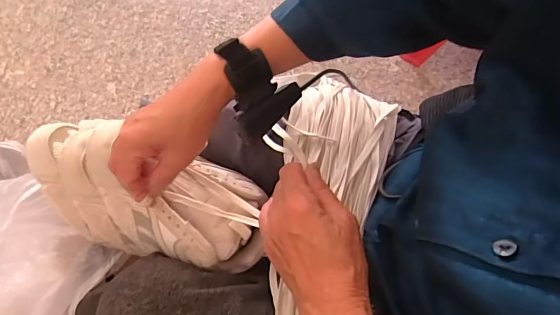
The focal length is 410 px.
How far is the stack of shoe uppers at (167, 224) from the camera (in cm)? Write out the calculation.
Endpoints: (25, 144), (263, 252)
True span ≈ 28.8 cm
Apparent span = √((263 - 25)² + (252 - 144)²) = 261 px
Distance from the camera = focal length · true span / apparent span = 410 · 28.8 / 261 = 45.2 cm
